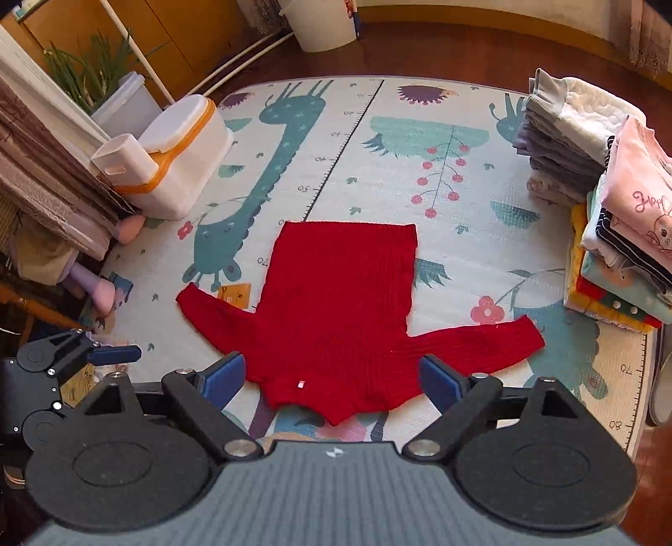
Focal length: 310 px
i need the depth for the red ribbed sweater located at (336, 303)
From the viewpoint of this photo, the red ribbed sweater located at (336, 303) is 0.553 metres away.
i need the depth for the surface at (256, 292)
From the viewpoint of this photo, the surface at (256, 292) is 0.628 metres away.
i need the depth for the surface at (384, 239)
From the viewpoint of this photo, the surface at (384, 239) is 0.585 metres away.
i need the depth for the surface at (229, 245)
From the viewpoint of this photo, the surface at (229, 245) is 0.708 metres away.
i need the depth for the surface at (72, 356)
From the viewpoint of this photo, the surface at (72, 356) is 0.202 metres away.
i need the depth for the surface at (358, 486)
From the viewpoint of this photo, the surface at (358, 486) is 0.046 metres away.
